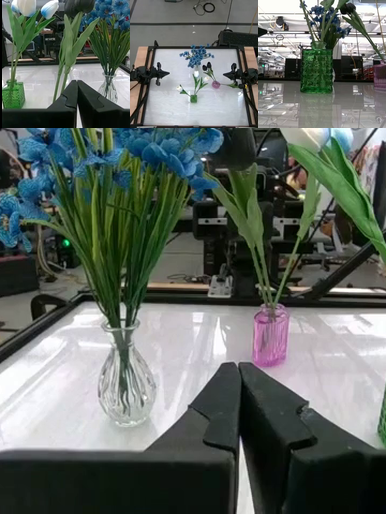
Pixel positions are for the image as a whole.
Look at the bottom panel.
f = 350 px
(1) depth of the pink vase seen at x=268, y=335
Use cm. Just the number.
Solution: 49.0
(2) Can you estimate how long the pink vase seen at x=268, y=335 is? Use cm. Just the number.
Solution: 8.6
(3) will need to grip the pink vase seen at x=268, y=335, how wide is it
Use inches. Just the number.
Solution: 1.9
